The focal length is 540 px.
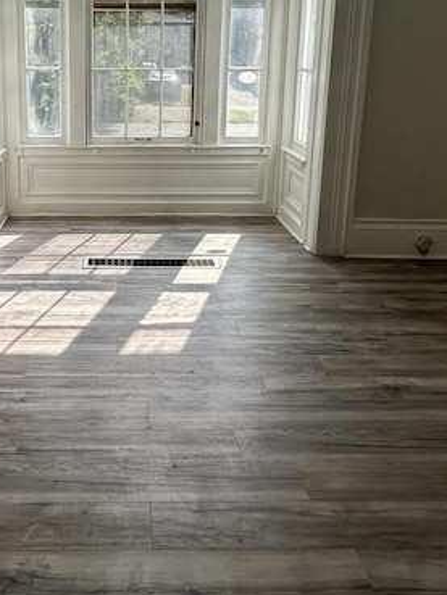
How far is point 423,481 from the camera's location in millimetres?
1984

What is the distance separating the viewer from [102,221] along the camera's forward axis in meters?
3.91

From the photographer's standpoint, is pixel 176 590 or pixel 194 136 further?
pixel 194 136

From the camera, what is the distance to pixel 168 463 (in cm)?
190

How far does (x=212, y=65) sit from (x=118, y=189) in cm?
119

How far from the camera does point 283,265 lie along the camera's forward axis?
11.4 ft

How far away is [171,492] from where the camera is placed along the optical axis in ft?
5.89

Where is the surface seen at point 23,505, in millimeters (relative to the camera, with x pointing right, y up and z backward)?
(-600, -581, -1673)

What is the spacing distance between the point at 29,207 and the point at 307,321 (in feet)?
7.60

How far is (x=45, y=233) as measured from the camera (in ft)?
12.0

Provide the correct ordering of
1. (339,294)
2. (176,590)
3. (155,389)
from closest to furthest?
(176,590), (155,389), (339,294)

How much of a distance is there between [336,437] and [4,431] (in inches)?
45.3

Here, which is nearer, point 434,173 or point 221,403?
point 221,403

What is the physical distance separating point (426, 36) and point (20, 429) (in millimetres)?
3038

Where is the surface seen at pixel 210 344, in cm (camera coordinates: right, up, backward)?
(-8, -18, -258)

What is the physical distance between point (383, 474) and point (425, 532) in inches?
8.2

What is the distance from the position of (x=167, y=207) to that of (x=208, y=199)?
0.34 meters

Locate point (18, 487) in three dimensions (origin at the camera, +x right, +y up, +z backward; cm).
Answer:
(-64, -55, -173)

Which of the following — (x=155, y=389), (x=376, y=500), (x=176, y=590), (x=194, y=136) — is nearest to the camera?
(x=176, y=590)

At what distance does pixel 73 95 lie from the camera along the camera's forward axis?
3.67 meters

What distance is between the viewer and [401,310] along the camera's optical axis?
3052 millimetres

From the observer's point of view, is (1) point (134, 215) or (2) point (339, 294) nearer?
(2) point (339, 294)

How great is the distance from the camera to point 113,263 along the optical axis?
3272mm
